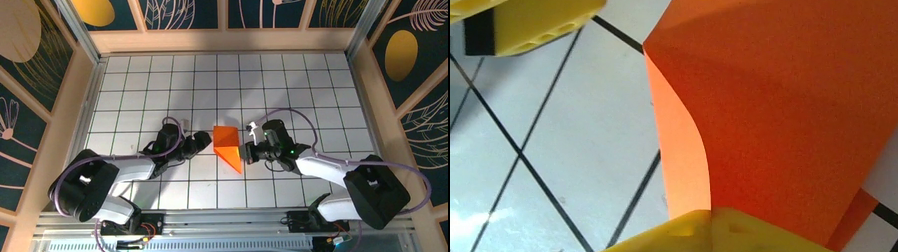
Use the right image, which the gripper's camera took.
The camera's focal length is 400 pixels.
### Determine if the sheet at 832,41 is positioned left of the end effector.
No.

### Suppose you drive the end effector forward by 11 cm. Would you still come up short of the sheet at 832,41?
No.

